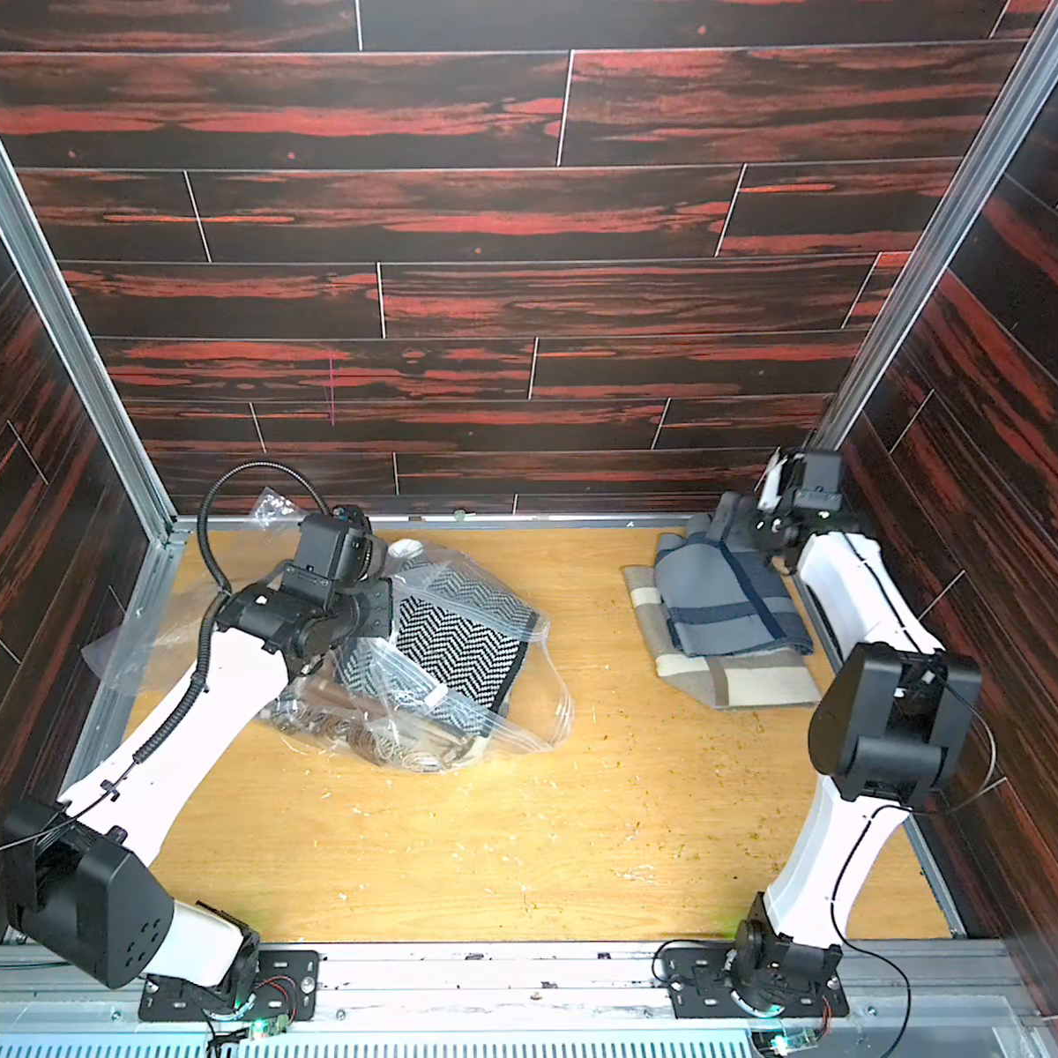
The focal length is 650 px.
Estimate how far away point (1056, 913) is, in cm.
70.6
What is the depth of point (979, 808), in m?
0.81
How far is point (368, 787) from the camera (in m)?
0.91
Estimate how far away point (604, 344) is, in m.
0.96
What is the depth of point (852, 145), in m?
0.77
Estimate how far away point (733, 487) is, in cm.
120.1
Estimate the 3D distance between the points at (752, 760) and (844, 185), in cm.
76.3
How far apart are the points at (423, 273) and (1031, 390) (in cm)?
73.2
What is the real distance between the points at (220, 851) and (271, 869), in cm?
7.4
